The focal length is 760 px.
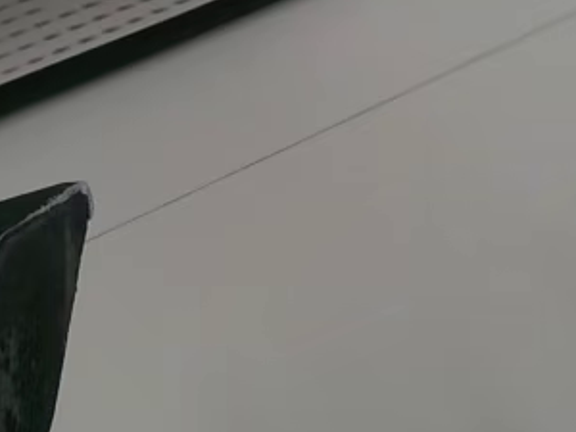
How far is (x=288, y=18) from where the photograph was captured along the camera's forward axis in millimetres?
421

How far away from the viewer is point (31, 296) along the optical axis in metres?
0.080

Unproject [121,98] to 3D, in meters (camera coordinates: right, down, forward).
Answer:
(-0.085, -0.060, 0.383)

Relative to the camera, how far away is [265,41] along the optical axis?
1.341ft

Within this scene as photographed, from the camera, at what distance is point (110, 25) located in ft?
1.312

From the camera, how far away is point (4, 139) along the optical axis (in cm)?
36.6

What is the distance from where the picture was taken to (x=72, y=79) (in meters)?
0.381

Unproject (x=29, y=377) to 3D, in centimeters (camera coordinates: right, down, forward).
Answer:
(-2.7, 1.6, 8.0)

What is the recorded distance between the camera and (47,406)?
0.086 meters

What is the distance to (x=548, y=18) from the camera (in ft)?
1.357

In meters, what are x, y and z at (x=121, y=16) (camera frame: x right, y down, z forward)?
(-0.091, -0.110, 0.405)

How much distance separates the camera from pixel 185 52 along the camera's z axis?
1.328 feet
